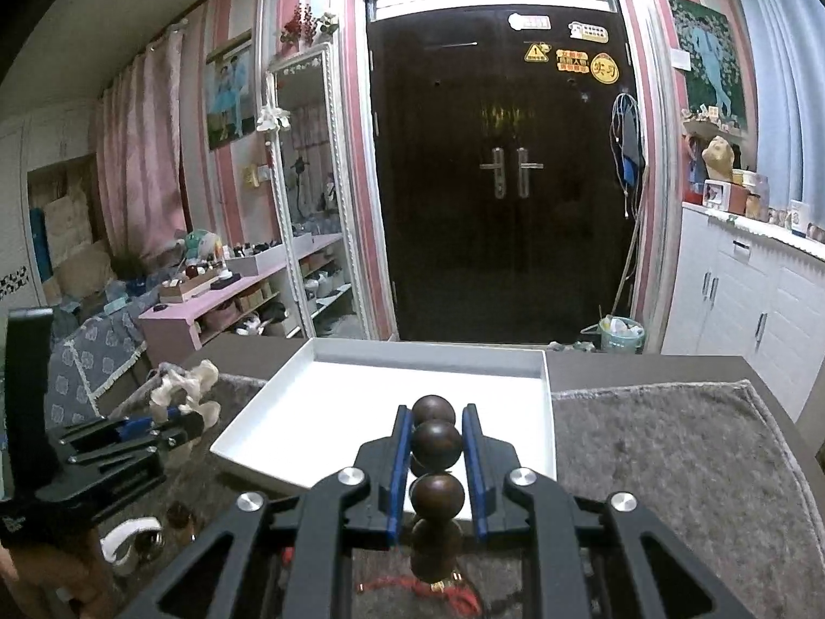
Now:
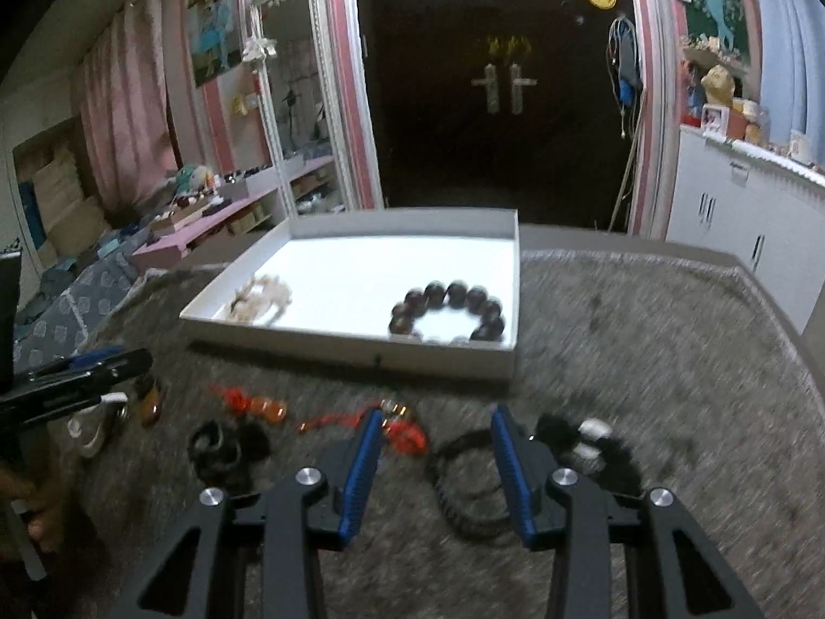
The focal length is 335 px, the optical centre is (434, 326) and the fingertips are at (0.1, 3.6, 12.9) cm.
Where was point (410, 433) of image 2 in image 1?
[463, 594]
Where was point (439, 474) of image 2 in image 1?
out of view
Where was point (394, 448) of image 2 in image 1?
[449, 607]
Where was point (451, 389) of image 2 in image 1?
[494, 551]
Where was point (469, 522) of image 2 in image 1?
out of view
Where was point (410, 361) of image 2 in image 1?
[458, 525]
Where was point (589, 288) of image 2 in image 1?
[612, 431]
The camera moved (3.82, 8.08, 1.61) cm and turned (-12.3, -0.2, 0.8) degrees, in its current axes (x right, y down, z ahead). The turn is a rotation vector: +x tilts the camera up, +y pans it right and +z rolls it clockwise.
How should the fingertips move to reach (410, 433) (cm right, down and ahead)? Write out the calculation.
Match in image 1: (463, 594)
Lens distortion: too large to triangulate
Estimated depth ≈ 19.5 cm
Right of the camera ≈ -1.5 cm
Down from the camera ≈ 6.5 cm
Offset = (right, down, depth) - fingertips = (-1.5, 6.5, 19.5) - (0.1, 3.6, 12.9) = (-1.6, 2.9, 6.6) cm
Would closing now pinch that exact spot? no
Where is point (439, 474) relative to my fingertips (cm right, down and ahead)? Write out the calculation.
Match in image 1: out of view, so can't triangulate
Estimated depth ≈ 17.4 cm
Right of the camera ≈ 0.3 cm
Down from the camera ≈ 8.3 cm
Offset = (right, down, depth) - fingertips = (0.3, 8.3, 17.4) - (0.1, 3.6, 12.9) = (0.2, 4.7, 4.5) cm
Would closing now pinch that exact spot? no
